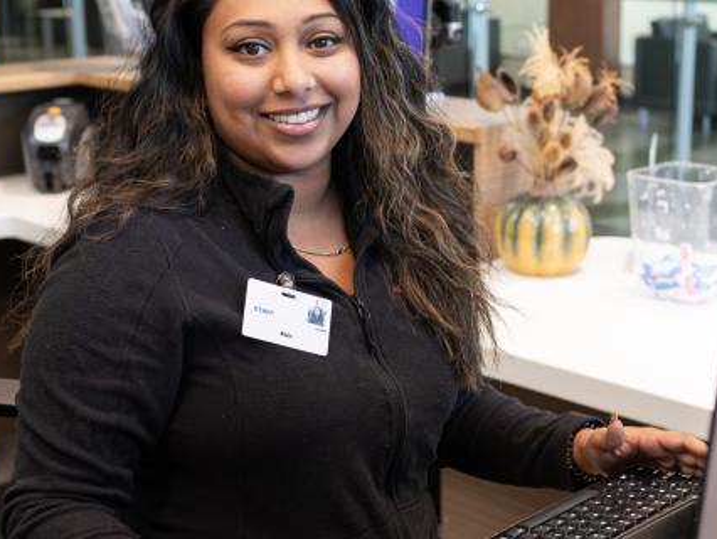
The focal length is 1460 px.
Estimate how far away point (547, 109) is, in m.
2.424
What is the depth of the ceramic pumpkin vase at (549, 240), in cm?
244.1
